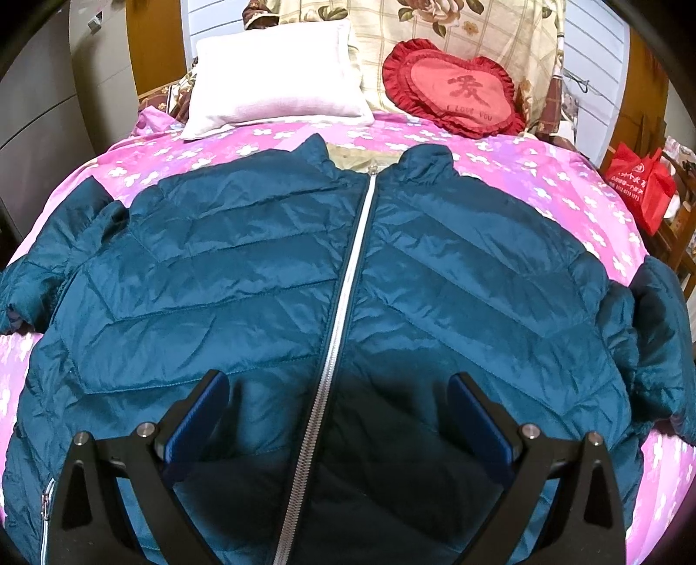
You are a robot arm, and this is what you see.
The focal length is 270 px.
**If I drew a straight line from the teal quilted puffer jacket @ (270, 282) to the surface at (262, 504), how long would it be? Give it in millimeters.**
~133mm

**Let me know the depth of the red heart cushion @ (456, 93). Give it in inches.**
~20.2in

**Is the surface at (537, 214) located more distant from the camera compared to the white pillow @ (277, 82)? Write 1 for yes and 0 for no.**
0

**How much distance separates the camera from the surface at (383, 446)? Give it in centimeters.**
~11.0cm

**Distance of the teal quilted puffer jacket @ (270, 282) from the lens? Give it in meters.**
~0.173m

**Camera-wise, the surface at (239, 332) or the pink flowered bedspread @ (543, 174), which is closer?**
the surface at (239, 332)

